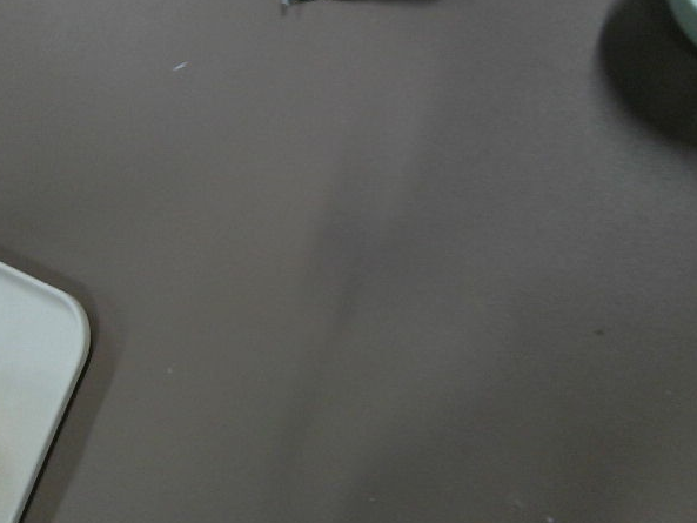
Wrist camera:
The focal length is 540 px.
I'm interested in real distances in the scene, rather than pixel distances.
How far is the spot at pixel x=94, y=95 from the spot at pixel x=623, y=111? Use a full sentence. As the crow flies, the spot at pixel x=94, y=95 to the spot at pixel x=623, y=111 is 34cm.
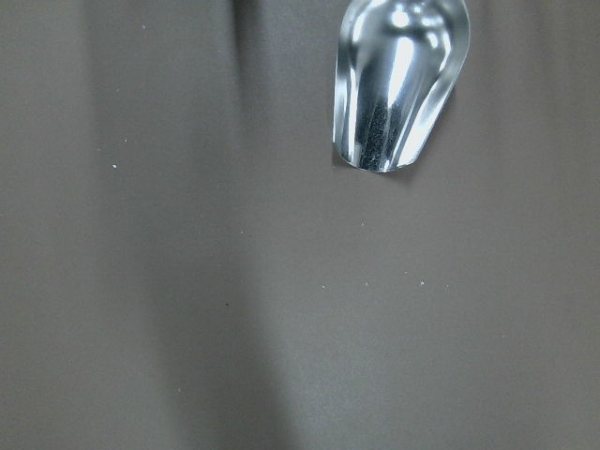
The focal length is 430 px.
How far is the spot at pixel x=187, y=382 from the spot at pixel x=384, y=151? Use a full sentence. As the crow flies, the spot at pixel x=187, y=382 to the spot at pixel x=384, y=151 is 25cm.
